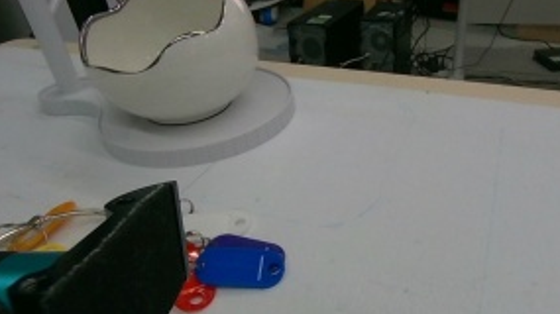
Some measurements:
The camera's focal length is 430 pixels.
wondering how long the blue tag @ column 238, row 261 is 45 millimetres
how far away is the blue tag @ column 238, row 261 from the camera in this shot 223 millimetres
